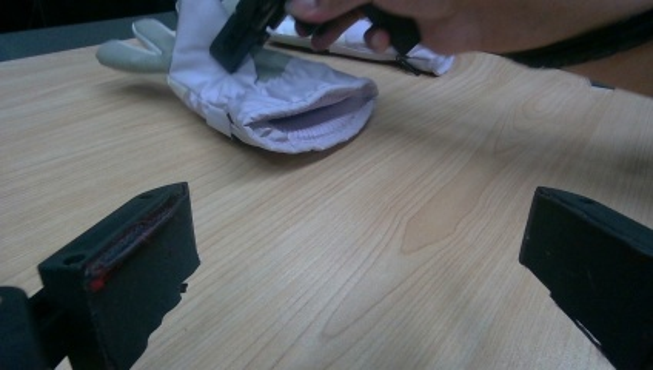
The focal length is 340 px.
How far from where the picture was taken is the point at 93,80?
333 mm

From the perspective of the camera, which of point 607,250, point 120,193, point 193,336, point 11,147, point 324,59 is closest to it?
point 607,250

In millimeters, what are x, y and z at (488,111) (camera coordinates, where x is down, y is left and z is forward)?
(-66, -145, 299)

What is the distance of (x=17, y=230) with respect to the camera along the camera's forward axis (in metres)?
0.17

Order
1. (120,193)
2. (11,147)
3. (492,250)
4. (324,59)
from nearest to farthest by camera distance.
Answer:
(492,250) → (120,193) → (11,147) → (324,59)

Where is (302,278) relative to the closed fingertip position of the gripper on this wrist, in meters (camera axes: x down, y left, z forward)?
(0.035, 0.021, 0.040)

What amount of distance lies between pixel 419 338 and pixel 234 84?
0.21 metres

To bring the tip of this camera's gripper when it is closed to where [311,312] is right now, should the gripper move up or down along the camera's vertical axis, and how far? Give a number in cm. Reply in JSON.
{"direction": "down", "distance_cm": 4.6}

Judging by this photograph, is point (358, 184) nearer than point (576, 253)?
No

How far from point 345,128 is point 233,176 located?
0.09m

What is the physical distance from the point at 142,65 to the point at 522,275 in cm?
31.2

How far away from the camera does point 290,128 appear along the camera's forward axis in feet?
0.73

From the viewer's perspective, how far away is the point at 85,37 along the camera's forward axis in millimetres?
783

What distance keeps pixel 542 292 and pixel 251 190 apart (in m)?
0.16

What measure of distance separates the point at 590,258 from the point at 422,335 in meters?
0.08

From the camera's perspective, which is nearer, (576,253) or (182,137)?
(576,253)

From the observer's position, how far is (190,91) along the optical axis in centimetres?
25.3

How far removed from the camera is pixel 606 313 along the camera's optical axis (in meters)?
0.07

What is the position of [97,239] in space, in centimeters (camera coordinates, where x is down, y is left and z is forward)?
(1.0, 4.1, 5.9)

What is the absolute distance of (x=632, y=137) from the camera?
0.859 feet

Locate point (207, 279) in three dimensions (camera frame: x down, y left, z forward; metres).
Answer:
(0.043, 0.054, 0.151)

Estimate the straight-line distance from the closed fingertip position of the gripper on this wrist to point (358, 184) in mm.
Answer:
98

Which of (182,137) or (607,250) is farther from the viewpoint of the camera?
(182,137)

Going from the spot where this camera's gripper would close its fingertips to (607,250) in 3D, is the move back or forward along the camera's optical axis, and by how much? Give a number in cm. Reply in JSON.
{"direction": "back", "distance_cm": 4.8}

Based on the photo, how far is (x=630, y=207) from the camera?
19.7 centimetres

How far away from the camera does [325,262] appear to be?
0.527 ft

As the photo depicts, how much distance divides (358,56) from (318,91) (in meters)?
0.19
